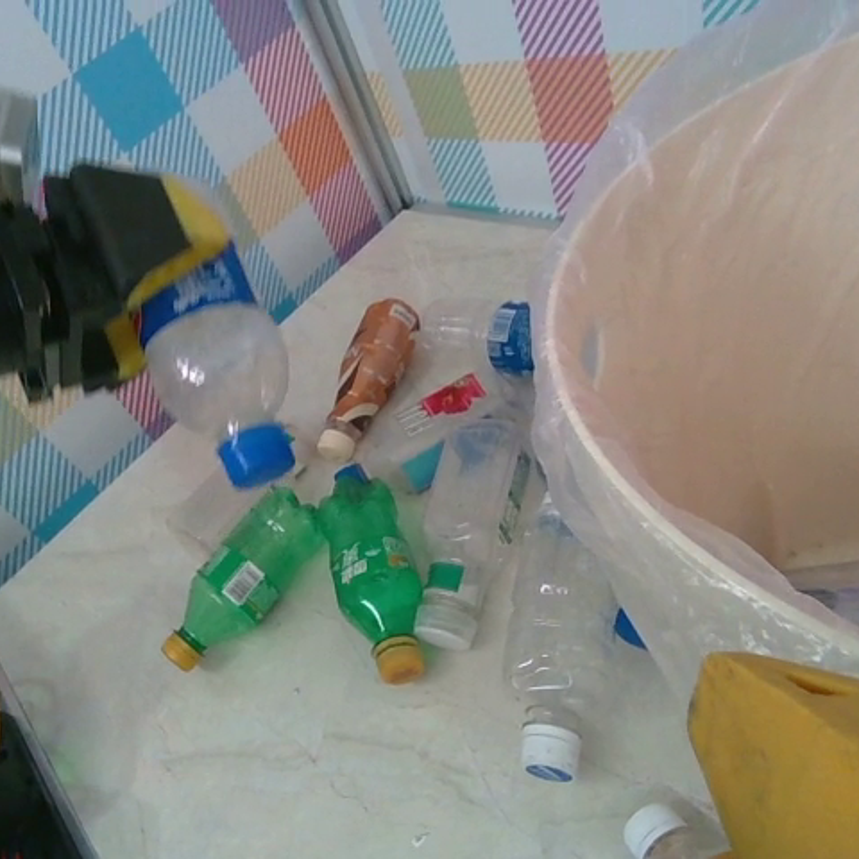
> Distance from the jaw tips to the pale plastic bottle near 559,645 along the approach axis?
245 millimetres
> Which way is the pale plastic bottle near 559,645, left or right of the gripper jaws?
right
